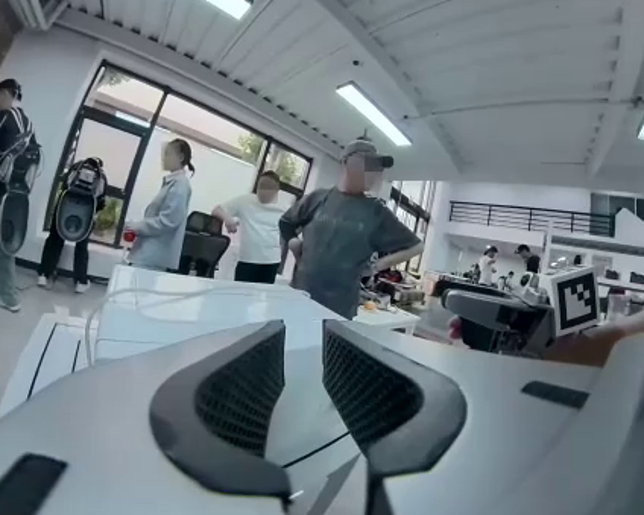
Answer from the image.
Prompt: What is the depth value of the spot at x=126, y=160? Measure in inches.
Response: about 82.7 inches

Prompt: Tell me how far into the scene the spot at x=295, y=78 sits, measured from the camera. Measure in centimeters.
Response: about 210.6 centimeters

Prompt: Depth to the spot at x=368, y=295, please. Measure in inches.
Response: about 76.7 inches

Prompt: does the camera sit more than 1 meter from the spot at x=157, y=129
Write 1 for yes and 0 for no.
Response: 1

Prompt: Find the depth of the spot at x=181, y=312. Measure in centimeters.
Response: about 32.9 centimeters

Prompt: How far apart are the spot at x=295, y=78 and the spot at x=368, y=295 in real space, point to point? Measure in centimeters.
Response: about 246.6 centimeters

